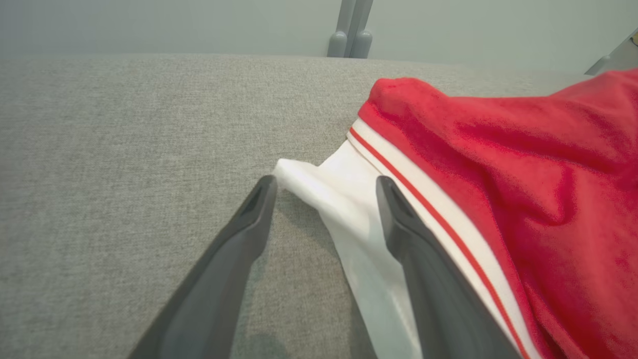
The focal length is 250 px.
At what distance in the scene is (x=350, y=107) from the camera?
182 millimetres

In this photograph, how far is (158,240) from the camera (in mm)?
111

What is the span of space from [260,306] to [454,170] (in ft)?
0.385

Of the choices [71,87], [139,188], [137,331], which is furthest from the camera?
[71,87]

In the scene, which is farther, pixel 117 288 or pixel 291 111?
pixel 291 111

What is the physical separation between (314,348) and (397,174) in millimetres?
91

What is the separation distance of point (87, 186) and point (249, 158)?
79mm

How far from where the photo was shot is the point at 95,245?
0.346 ft

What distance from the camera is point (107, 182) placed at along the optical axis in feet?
0.399

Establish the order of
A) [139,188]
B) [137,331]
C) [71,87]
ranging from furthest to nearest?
[71,87] → [139,188] → [137,331]

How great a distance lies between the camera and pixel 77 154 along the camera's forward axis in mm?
128

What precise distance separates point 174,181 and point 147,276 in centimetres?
4.6

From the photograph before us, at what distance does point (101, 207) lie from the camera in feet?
0.376

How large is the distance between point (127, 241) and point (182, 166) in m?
0.044

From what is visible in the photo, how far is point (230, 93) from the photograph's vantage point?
0.562 feet

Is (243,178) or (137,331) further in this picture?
(243,178)

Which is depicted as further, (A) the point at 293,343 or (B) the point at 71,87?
(B) the point at 71,87

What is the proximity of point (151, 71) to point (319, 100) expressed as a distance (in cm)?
12.2

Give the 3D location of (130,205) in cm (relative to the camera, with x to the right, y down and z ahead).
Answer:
(-8.9, 1.2, 11.7)

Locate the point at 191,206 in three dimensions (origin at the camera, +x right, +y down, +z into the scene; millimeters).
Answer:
(-62, 13, 122)

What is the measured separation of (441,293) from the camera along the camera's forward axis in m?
0.063

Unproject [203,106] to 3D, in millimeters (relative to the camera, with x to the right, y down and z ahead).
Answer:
(-75, -47, 160)

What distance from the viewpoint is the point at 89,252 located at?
10.4cm
